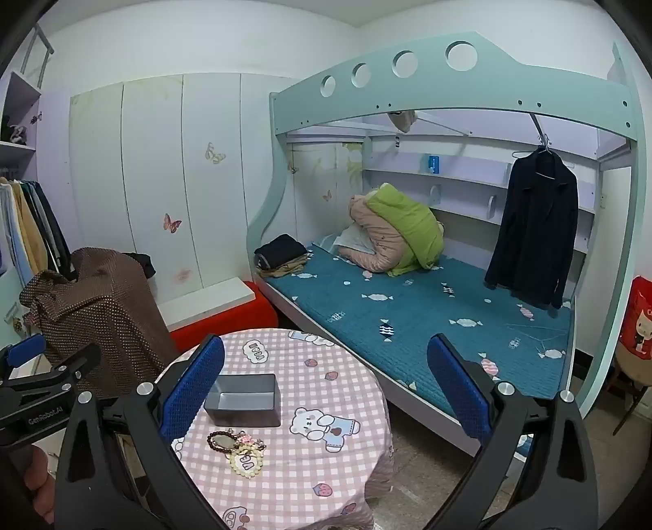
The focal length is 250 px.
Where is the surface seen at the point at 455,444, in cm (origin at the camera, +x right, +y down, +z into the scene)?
(47.5, 65.4, 65.1)

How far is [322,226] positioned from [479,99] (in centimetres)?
162.0

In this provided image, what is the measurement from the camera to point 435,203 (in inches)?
66.05

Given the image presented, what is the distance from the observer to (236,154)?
146.3cm

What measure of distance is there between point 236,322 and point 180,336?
355 mm

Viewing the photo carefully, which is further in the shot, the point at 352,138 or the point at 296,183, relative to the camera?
the point at 352,138

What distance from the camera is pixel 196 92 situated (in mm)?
1138

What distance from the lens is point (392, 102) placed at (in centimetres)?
79.7

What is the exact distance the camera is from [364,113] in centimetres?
92.5

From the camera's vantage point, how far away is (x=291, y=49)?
1.371 meters

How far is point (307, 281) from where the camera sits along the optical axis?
155.0 centimetres

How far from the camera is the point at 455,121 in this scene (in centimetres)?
137.6

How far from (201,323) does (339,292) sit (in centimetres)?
81.7

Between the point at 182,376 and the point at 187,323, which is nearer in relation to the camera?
the point at 182,376

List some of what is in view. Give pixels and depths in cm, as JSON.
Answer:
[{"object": "box", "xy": [245, 400], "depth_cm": 47.9}]

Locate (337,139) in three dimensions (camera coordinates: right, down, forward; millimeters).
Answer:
(97, -1034, 1889)

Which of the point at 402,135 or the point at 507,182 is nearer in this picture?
the point at 507,182

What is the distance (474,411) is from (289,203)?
1.856 meters
